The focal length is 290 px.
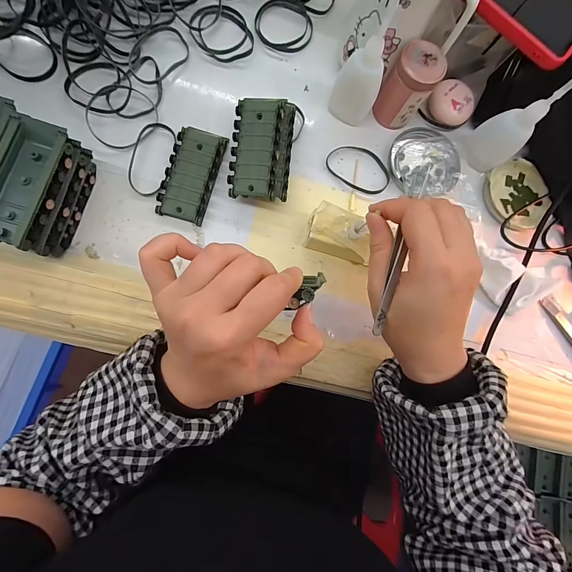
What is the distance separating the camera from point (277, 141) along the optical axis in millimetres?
263

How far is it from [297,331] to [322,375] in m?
0.11

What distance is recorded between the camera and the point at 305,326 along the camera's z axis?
0.611 feet

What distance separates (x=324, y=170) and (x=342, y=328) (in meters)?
0.17

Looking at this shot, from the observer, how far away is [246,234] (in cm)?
29.2

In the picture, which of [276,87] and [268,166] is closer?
[268,166]

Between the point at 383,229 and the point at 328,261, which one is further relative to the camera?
the point at 328,261

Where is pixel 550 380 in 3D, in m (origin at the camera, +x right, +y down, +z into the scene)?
(0.270, 0.097, 0.300)

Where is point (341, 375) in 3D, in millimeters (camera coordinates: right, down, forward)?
(53, 87, 284)

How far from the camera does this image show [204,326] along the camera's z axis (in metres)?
0.16

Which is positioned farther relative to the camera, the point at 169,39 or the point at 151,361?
the point at 169,39

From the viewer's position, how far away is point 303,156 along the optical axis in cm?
30.9

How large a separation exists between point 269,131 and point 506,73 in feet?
0.96

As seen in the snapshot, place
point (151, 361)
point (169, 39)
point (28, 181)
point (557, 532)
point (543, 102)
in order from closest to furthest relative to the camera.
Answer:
1. point (151, 361)
2. point (28, 181)
3. point (543, 102)
4. point (169, 39)
5. point (557, 532)

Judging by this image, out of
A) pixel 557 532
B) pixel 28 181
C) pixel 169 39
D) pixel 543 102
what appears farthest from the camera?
pixel 557 532

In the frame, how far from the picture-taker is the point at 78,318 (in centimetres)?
25.9

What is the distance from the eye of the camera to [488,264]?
0.978 ft

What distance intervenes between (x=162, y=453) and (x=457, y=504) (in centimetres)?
22.6

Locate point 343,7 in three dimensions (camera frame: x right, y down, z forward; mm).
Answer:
(67, -322, 340)

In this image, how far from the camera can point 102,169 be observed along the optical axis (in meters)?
0.28

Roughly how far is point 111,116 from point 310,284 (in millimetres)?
264

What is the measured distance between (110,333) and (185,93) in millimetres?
249

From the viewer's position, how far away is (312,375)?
0.918 ft
